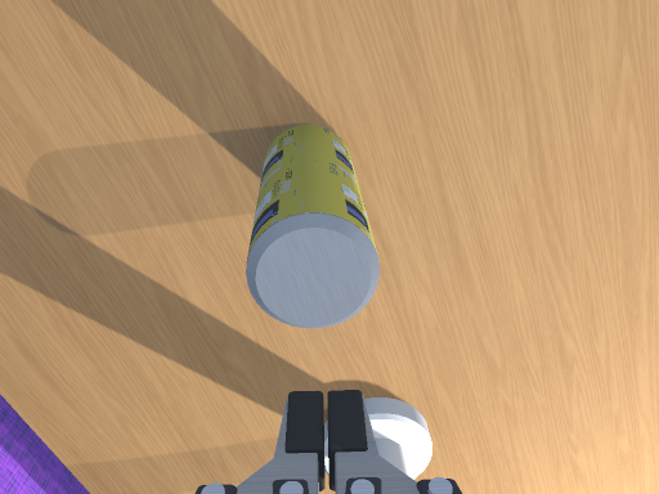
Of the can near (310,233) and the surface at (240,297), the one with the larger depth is the surface at (240,297).
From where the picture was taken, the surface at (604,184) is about 34.0 cm away.
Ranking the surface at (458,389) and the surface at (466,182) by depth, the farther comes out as the surface at (458,389).
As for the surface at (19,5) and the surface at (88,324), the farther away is the surface at (88,324).
